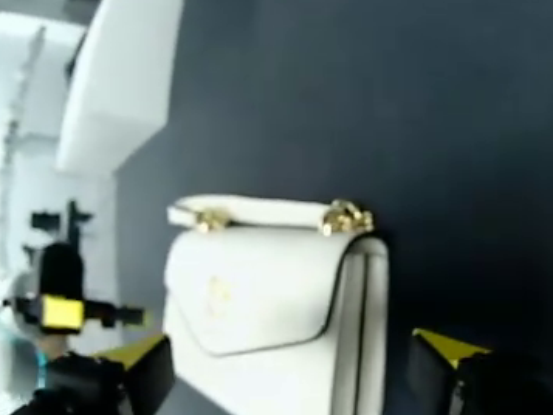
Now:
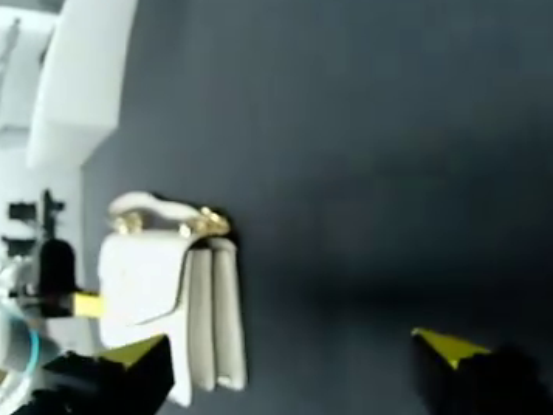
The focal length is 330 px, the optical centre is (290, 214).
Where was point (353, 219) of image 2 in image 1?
[506, 211]
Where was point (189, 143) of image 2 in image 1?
[271, 135]
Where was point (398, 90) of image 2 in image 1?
[542, 75]
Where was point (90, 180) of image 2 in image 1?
[126, 186]
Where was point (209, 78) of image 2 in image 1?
[296, 63]
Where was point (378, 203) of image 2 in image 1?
[534, 192]
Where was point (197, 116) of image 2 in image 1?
[281, 105]
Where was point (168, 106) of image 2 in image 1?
[237, 97]
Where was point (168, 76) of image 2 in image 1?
[235, 66]
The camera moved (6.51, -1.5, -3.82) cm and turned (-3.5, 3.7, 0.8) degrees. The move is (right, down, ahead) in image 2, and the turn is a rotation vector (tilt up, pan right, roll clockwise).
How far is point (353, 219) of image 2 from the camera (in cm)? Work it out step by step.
In image 1: (506, 211)
Lens distortion: too large to triangulate
Depth by eye ≈ 18.9 cm
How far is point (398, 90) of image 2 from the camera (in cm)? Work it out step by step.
In image 1: (542, 75)
Lens distortion: too large to triangulate
Depth by eye ≈ 16.9 cm
